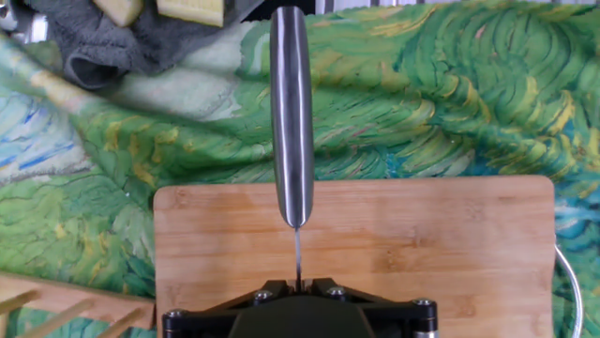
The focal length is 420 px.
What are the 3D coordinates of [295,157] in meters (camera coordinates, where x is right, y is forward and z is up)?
(-0.003, 0.155, 0.007)

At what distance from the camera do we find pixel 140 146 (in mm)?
342

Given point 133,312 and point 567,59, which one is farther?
point 567,59

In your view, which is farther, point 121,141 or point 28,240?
point 28,240

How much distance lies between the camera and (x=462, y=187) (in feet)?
1.172

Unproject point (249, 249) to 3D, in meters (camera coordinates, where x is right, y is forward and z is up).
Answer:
(-0.045, 0.354, -0.062)

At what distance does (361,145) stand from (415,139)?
4.7 cm

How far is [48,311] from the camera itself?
14.36 inches

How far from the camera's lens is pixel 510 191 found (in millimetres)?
358

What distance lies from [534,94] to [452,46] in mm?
83

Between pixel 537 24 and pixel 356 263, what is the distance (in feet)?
0.859

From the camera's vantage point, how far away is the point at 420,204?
357 millimetres

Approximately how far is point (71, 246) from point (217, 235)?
130 mm

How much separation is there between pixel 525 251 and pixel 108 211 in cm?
35.7

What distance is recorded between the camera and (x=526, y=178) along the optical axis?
0.359m

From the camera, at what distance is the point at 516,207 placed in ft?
1.174

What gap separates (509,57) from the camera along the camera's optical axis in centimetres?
37.2

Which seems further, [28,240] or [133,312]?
[28,240]

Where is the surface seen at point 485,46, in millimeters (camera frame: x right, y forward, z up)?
(159, 373, 113)

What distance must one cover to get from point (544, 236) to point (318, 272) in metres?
0.193

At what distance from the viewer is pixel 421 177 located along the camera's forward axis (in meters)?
0.371
